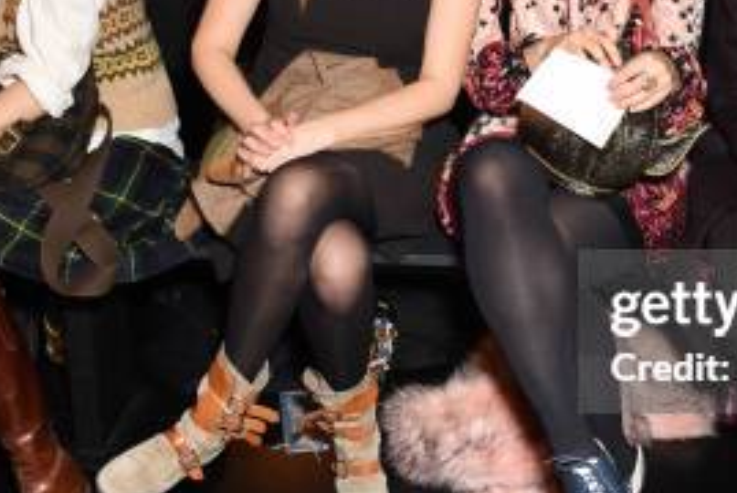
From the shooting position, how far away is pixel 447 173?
247cm

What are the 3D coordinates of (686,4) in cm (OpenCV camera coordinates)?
(67, -51, 243)

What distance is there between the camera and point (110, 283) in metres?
2.43

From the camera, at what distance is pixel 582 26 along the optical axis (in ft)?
8.18

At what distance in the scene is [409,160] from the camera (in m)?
2.48

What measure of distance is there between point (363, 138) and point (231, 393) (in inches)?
22.2

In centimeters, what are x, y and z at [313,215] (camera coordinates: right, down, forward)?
(-10, -6, 224)

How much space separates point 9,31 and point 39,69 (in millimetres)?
165

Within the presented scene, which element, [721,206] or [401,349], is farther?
[401,349]

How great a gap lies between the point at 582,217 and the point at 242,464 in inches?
40.2

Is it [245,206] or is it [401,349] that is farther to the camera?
[401,349]

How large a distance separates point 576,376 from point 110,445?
1180 millimetres

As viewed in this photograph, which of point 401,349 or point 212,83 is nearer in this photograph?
point 212,83

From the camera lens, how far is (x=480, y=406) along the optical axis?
9.23 feet

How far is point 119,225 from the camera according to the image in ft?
8.11

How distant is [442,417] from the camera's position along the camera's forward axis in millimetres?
2851

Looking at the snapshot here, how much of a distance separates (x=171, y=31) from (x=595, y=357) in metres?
1.47

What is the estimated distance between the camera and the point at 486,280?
7.21ft

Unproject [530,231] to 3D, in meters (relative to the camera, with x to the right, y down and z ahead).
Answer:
(0.30, -0.03, 2.17)

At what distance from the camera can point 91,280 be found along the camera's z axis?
7.95ft

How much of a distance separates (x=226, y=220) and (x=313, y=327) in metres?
0.28
